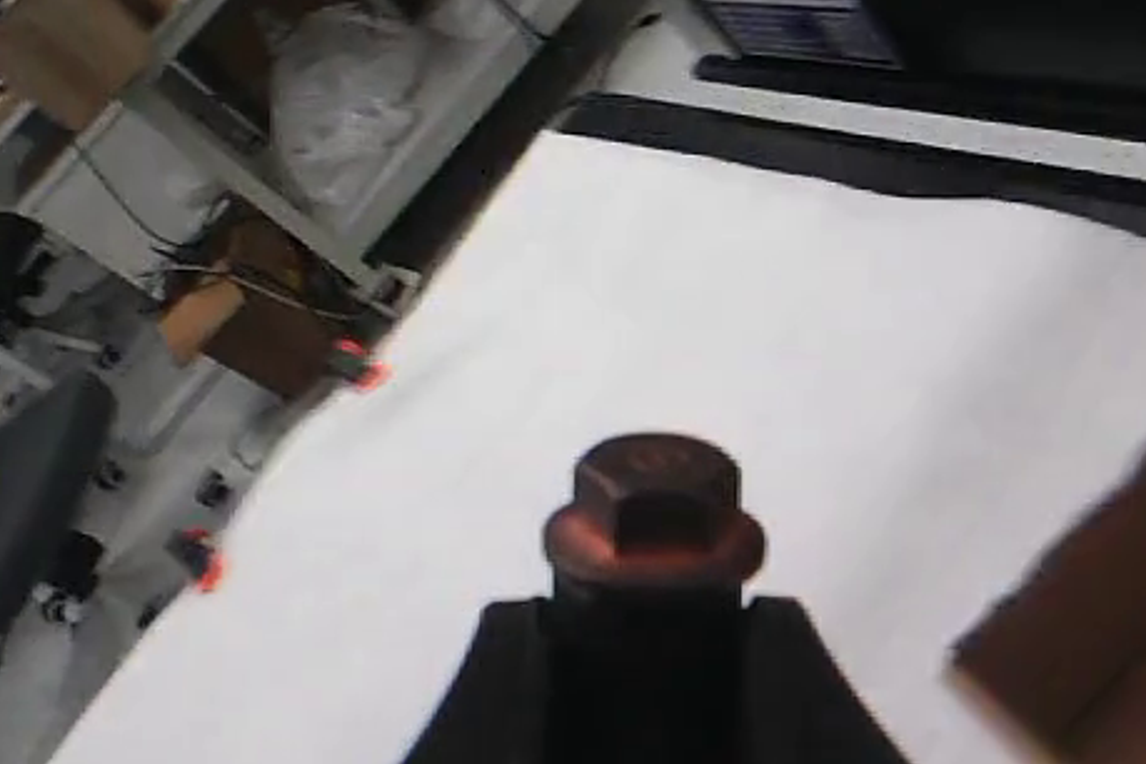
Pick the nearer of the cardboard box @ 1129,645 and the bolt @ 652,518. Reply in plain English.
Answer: The bolt is the nearer one.
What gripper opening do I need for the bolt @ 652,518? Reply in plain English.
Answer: Around 16 mm across.
